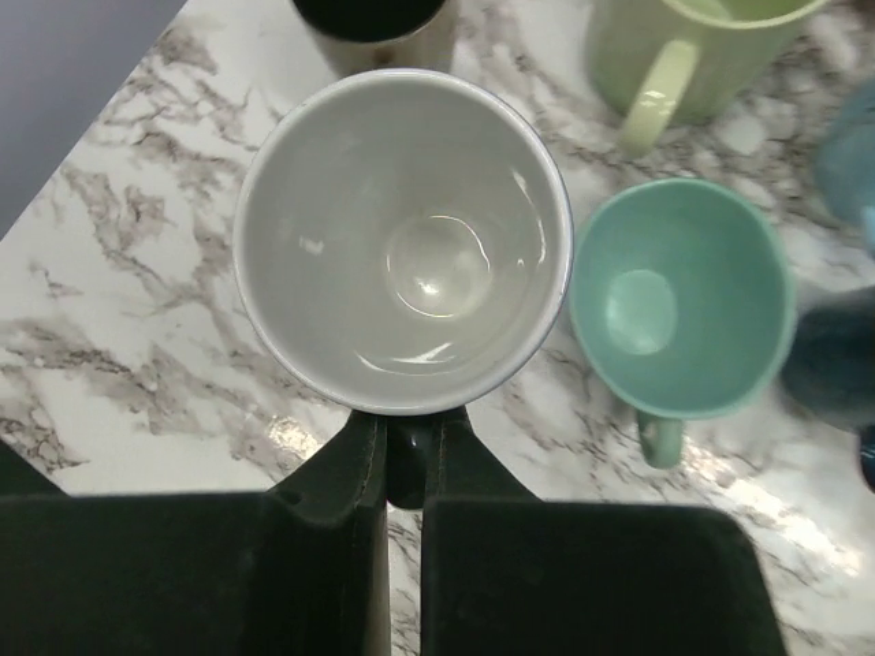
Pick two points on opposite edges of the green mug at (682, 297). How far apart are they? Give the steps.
Real size ≈ 9.3 cm
Opposite edges: (622, 193), (743, 403)
Apparent size = √((743 - 622)² + (403 - 193)²) = 242 px
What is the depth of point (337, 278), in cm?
13.0
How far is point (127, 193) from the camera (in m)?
0.291
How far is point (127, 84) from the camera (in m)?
0.297
